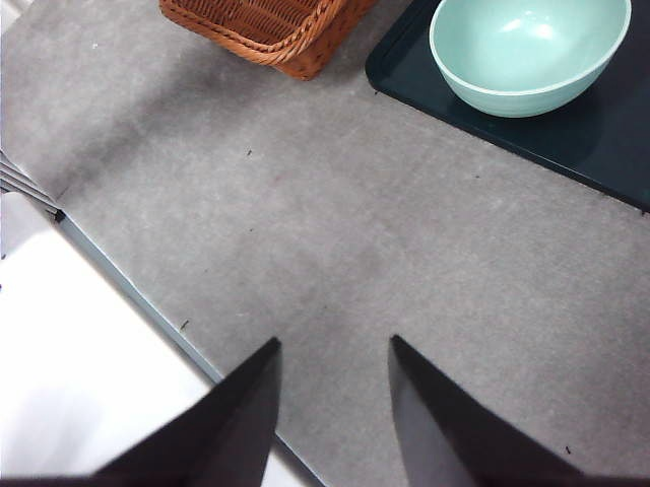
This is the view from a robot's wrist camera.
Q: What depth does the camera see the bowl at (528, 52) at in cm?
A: Its depth is about 34.5 cm.
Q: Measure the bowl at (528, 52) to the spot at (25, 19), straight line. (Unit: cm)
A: 66.2 cm or so.
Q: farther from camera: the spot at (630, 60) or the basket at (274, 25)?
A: Farther: the basket at (274, 25)
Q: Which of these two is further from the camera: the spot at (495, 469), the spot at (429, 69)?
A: The spot at (429, 69) is the farther one.
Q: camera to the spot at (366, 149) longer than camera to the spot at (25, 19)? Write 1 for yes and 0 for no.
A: 0
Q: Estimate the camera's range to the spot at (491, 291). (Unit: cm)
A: Estimated at 29.6 cm.
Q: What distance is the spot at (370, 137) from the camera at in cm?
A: Somewhere near 37.1 cm.
